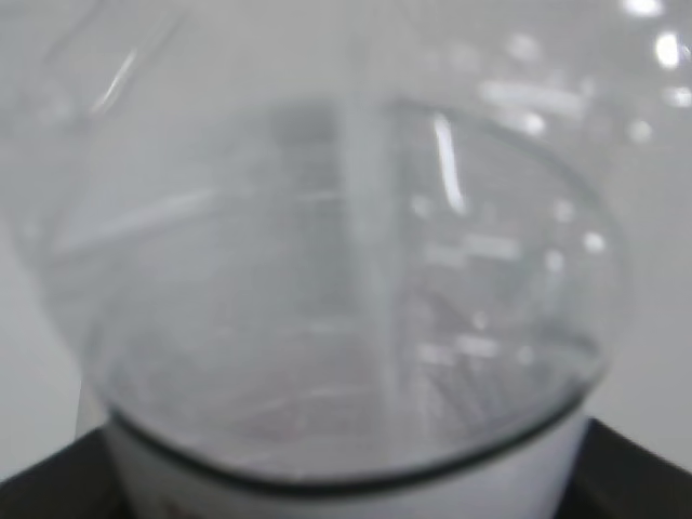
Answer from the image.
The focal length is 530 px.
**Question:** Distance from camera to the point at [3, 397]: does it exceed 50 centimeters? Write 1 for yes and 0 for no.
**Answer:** 0

